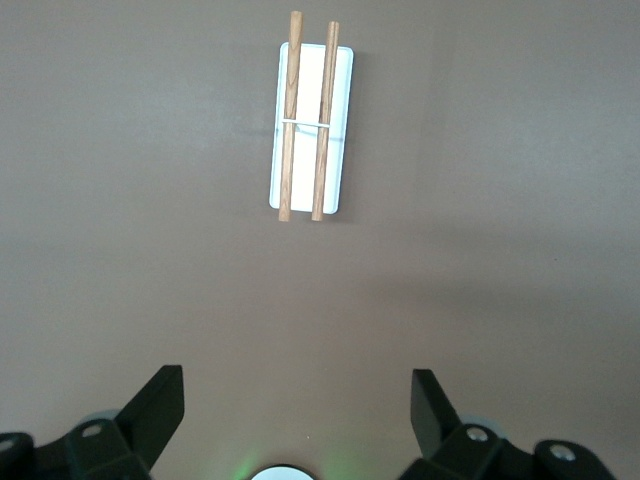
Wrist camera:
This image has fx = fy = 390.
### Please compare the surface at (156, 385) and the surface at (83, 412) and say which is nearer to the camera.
The surface at (156, 385)

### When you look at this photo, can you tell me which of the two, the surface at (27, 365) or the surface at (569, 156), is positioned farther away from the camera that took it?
The surface at (27, 365)

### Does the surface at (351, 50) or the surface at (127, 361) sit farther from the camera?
The surface at (127, 361)

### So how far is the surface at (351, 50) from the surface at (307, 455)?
About 670 mm

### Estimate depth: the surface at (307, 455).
About 686 mm

